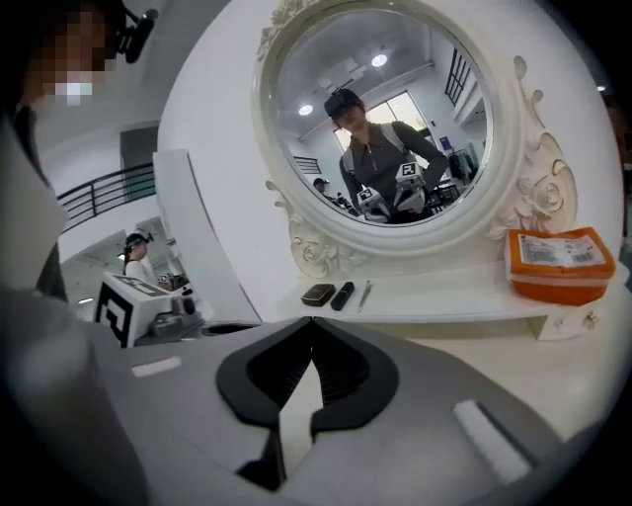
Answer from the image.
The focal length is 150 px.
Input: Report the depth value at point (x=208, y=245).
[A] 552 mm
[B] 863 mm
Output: B
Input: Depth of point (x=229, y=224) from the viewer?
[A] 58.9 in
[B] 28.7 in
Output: B
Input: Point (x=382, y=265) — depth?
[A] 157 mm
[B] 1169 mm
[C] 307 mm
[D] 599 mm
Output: C
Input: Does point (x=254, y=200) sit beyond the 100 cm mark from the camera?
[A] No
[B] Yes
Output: A
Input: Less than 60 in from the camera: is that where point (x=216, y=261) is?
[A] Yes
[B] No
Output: A
